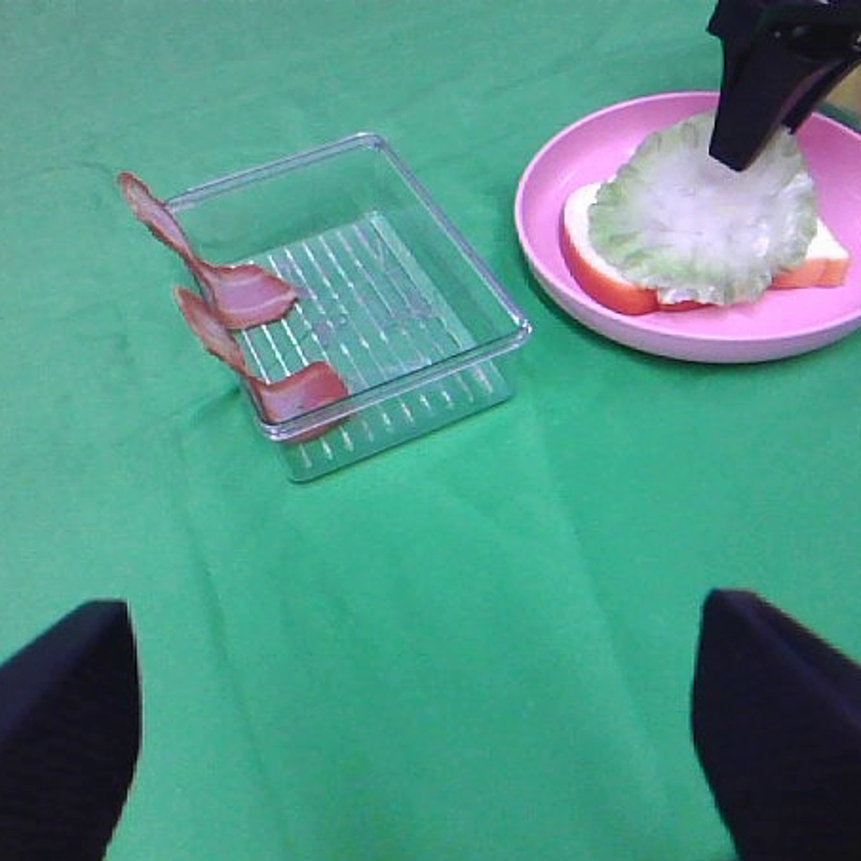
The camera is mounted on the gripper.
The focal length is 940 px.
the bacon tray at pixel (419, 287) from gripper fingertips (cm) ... 41.7
